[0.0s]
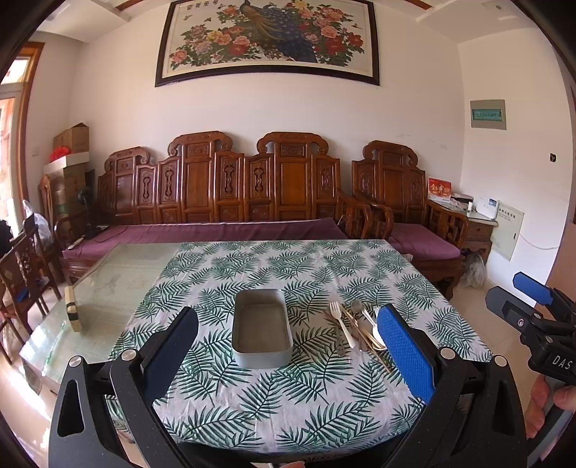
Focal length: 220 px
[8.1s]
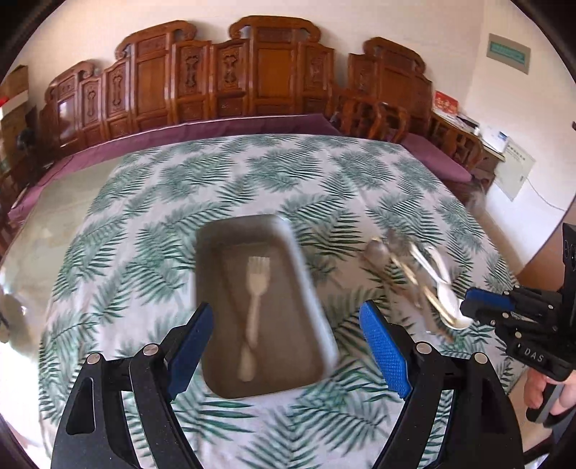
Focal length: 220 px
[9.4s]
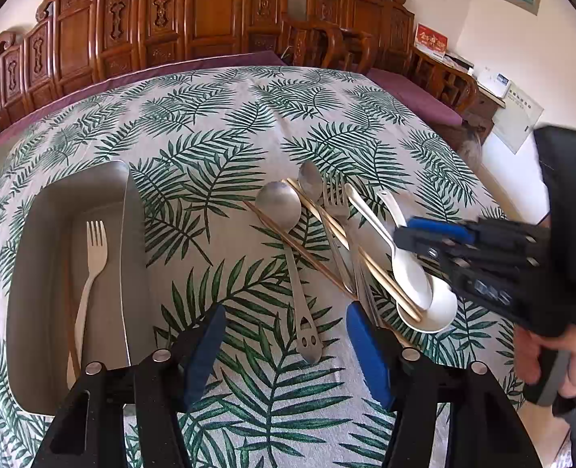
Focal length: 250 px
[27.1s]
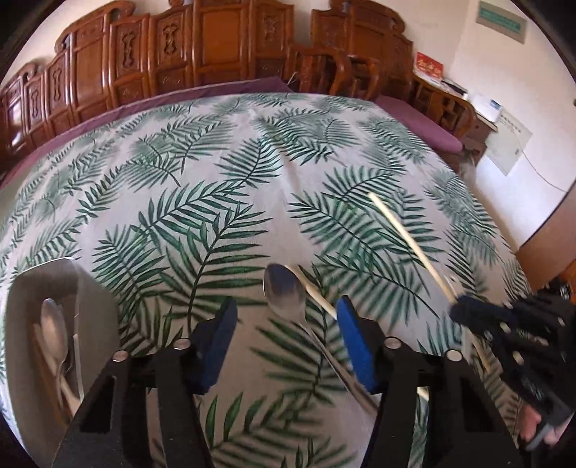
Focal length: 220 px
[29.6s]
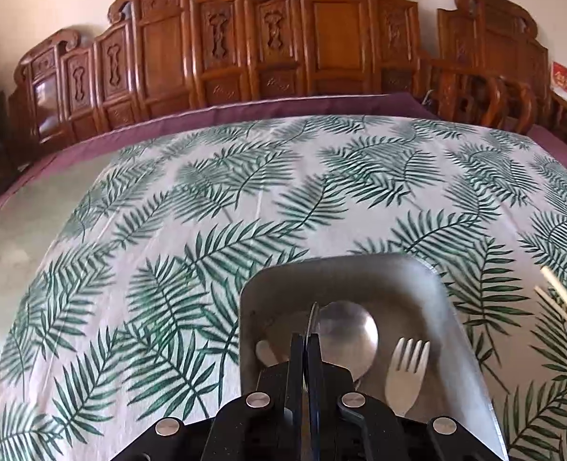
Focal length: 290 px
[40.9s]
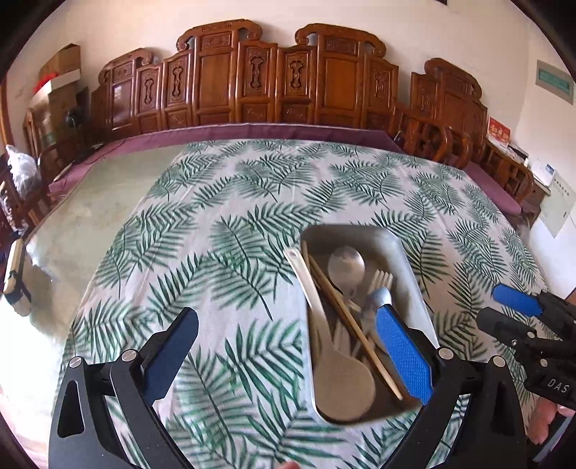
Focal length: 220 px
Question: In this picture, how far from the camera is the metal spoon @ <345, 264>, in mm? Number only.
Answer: 244

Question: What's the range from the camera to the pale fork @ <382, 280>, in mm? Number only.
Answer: 242

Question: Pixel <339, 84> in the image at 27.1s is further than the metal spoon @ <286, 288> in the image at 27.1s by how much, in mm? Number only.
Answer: 350

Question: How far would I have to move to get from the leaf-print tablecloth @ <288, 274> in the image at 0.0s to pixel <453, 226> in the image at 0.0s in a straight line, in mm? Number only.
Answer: 1340

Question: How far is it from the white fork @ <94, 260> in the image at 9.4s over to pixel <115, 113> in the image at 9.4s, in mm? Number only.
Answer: 329

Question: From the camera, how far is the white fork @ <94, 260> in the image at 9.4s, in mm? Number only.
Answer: 173

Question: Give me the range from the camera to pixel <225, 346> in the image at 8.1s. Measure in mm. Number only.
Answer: 221

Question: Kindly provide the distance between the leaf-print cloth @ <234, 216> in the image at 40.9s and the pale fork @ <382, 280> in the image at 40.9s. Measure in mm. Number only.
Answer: 236

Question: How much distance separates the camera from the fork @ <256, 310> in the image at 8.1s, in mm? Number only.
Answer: 254

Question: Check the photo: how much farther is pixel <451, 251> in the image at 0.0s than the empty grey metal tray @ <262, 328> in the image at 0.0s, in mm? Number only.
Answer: 645

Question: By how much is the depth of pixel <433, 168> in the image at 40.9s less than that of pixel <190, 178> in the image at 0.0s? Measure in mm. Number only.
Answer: 935

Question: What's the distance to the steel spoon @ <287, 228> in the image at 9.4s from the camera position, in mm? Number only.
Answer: 228

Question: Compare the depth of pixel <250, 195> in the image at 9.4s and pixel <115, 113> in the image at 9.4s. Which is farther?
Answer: pixel <115, 113> in the image at 9.4s

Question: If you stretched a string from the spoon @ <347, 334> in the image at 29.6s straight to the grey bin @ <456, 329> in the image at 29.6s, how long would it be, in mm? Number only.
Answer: 67

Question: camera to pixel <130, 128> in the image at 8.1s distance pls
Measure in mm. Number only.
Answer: 932

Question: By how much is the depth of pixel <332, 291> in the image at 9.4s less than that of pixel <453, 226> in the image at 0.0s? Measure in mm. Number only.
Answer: 1089

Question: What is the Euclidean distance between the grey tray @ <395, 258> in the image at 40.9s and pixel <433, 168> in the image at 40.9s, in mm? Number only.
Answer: 520

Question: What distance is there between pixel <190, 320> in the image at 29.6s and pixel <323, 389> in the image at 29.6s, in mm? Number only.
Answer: 161

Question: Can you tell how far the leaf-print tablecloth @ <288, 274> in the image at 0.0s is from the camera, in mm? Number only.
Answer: 739

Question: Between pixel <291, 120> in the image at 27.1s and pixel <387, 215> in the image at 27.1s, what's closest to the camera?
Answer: pixel <387, 215> in the image at 27.1s

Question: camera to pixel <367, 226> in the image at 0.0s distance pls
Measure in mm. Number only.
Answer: 1078

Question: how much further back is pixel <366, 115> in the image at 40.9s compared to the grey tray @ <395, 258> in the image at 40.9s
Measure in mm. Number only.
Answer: 802

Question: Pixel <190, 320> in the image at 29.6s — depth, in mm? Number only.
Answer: 215

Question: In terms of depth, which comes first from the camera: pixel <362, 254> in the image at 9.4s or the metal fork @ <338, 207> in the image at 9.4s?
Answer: pixel <362, 254> in the image at 9.4s

